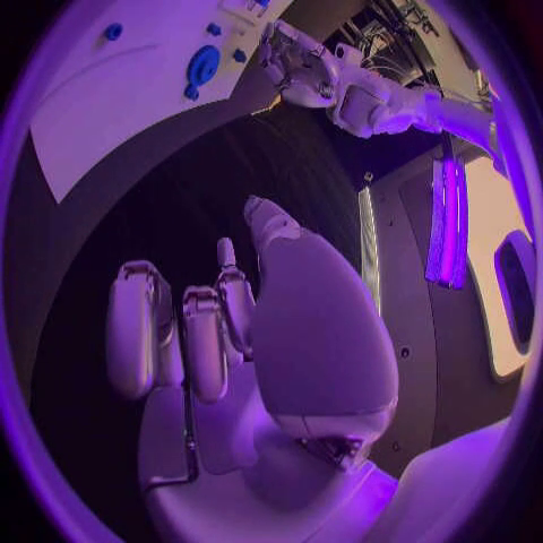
- the spot at (194, 122) or the spot at (163, 140) nearer camera: The spot at (163, 140).
- the spot at (163, 140) distance from the spot at (194, 122): 3.5 inches.
- viewer distance to the spot at (178, 126): 8.7 inches.
